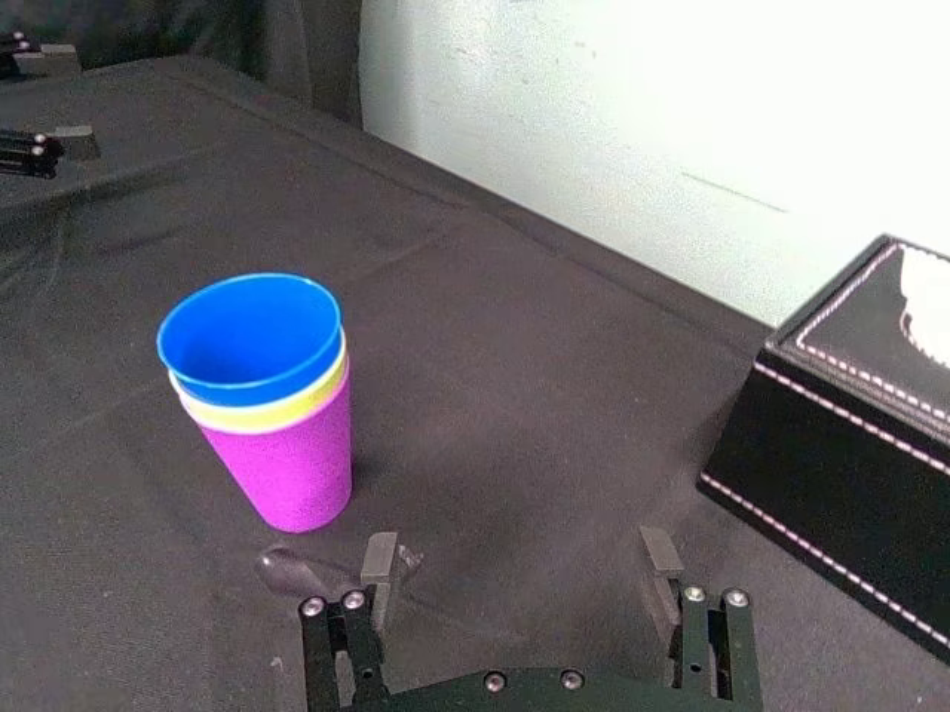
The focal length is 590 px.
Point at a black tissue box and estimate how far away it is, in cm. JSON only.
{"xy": [829, 459], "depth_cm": 22.5}
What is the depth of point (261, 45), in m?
0.82
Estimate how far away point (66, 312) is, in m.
0.38
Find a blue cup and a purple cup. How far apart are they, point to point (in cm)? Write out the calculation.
Blue cup: pixel (253, 337), depth ≈ 23.7 cm
Purple cup: pixel (291, 470), depth ≈ 22.3 cm
Offset in the image plane ≈ 5.6 cm
Depth offset = 23.7 - 22.3 = 1.4 cm
Total distance = √(offset in the image plane² + depth offset²) = √(5.6² + 1.4²) = 5.8 cm
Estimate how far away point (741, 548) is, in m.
0.26
